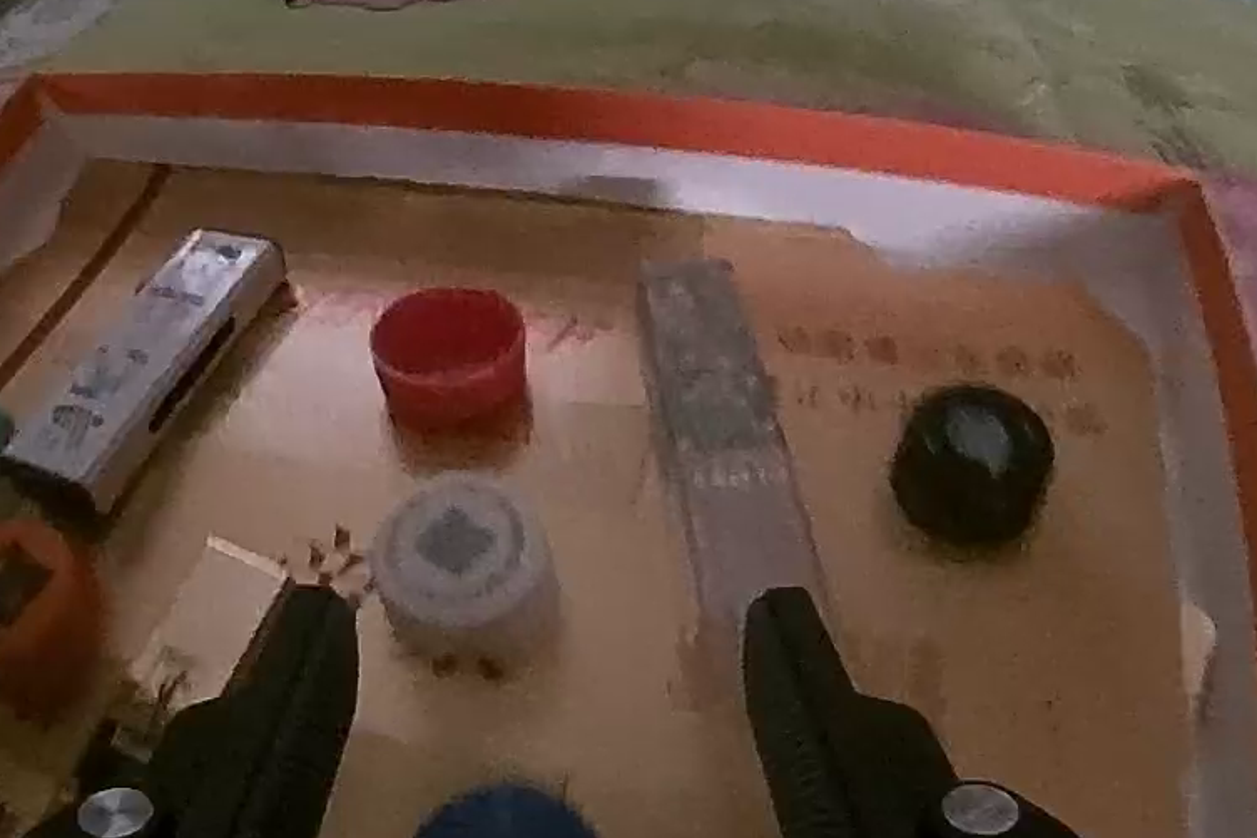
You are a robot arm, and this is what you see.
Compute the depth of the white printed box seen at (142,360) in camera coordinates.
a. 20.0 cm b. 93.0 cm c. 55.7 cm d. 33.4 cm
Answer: a
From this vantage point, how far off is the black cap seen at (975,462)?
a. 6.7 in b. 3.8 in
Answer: a
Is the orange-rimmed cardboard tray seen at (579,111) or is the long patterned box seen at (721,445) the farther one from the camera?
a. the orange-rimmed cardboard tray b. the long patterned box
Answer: a
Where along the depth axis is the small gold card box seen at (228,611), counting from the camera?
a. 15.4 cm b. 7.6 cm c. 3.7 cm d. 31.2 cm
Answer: a
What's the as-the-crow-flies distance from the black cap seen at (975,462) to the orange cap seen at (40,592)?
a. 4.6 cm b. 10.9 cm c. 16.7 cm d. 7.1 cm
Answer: c
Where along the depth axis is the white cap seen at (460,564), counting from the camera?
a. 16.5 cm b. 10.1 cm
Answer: a
